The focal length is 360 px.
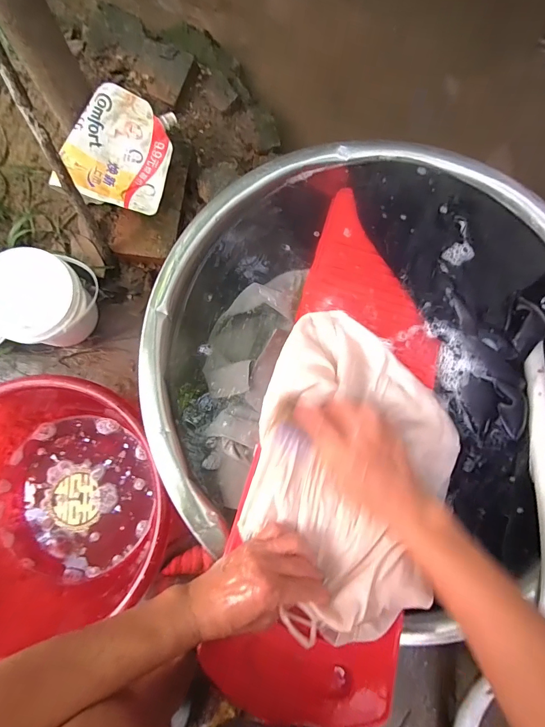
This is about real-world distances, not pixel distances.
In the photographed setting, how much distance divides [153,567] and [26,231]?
0.567 m

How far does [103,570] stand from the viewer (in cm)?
56.2

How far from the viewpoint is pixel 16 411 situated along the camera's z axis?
0.603m

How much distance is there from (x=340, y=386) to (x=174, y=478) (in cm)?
22.9

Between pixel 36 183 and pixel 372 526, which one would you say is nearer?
pixel 372 526

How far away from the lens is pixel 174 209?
24.83 inches

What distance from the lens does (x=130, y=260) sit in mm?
644

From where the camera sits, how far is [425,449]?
431mm

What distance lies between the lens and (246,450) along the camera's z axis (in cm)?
47.2

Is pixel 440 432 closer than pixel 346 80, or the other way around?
pixel 440 432

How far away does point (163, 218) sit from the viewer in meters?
0.625

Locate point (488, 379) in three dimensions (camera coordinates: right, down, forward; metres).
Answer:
(0.283, 0.021, 0.474)

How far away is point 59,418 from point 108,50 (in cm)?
69.5

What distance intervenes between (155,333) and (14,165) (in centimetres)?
47.9

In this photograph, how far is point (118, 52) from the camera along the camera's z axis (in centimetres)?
68.8

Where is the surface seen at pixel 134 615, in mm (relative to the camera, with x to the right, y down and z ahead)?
(-124, 227, 329)

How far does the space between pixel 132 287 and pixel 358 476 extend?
0.492m

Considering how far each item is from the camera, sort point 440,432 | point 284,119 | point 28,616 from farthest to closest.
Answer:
point 284,119, point 28,616, point 440,432

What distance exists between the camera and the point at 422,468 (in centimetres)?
42.8

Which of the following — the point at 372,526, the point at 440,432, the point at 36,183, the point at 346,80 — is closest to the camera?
the point at 372,526

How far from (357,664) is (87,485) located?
1.509 ft

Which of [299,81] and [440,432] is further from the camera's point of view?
[299,81]

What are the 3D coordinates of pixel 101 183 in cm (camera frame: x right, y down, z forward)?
(-27.5, -29.0, 58.5)
